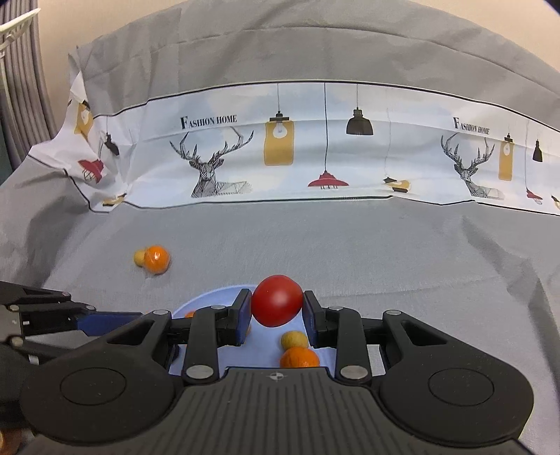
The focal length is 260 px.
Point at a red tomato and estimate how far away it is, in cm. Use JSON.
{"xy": [277, 300], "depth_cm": 13.3}
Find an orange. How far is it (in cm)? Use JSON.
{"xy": [296, 357], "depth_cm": 22.2}
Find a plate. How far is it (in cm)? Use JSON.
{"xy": [261, 351], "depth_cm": 25.8}
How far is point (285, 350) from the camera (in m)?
0.255
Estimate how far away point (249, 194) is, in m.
0.491
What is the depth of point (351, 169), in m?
0.526
